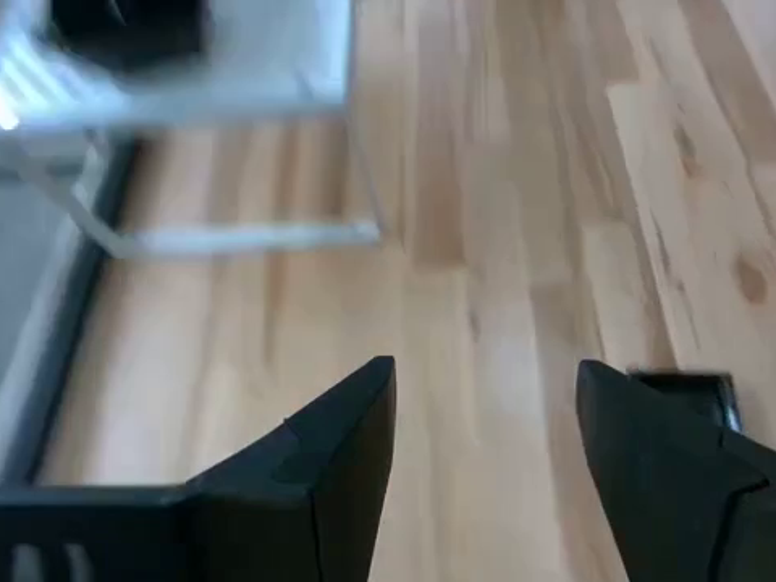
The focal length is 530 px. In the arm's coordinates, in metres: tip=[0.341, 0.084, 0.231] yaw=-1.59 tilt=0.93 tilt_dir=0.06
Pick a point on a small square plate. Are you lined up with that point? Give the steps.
Small square plate: at (687, 388)
Where the gripper would land if lowered straight down: (513, 545)
Offset right in the picture ≈ 0.112 m
Offset up in the picture ≈ 0.083 m
Picture right, in the arm's axes = (cos(yaw), sin(yaw)) = (cos(-1.59), sin(-1.59)) = (-0.019, -1.000)
Picture up, in the arm's axes = (-sin(yaw), cos(yaw)) = (1.000, -0.019)
Move = offset right · picture right + offset up · picture up = 0.112 · (-0.019, -1.000) + 0.083 · (1.000, -0.019) = (0.081, -0.114) m
Goal = tip + move = (0.341, 0.084) + (0.081, -0.114) = (0.422, -0.030) m
Length of the move = √(0.081² + (-0.114)²) = 0.140 m
Lined up (within 0.02 m)? 0.140 ≥ 0.02, so no
